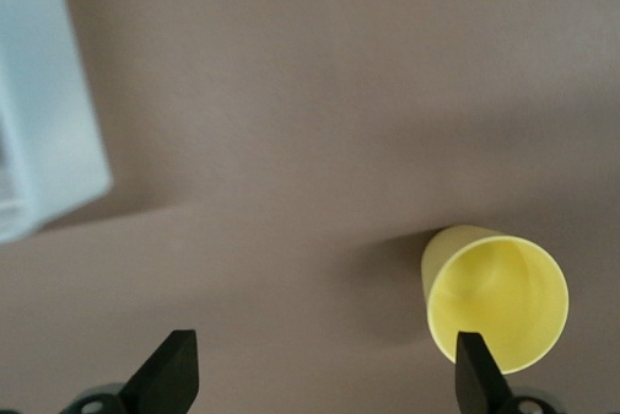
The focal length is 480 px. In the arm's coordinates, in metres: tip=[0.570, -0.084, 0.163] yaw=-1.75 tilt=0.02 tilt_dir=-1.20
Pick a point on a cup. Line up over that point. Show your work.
Cup: at (492, 283)
Where the gripper would land: (337, 254)
Error right in the picture ≈ 0.107 m
Error up in the picture ≈ -0.021 m
Picture right, in the arm's axes = (cos(yaw), sin(yaw)) = (cos(-1.75), sin(-1.75)) = (-0.178, -0.984)
Picture up, in the arm's axes = (-sin(yaw), cos(yaw)) = (0.984, -0.178)
Move = error right · picture right + error up · picture up = 0.107 · (-0.178, -0.984) + (-0.021) · (0.984, -0.178) = (-0.040, -0.102) m
Target = tip + move = (0.570, -0.084) + (-0.040, -0.102) = (0.530, -0.186) m
Length of the move = √((-0.040)² + (-0.102)²) = 0.110 m
Lined up before the move (within 0.02 m)? 0.110 ≥ 0.02, so no
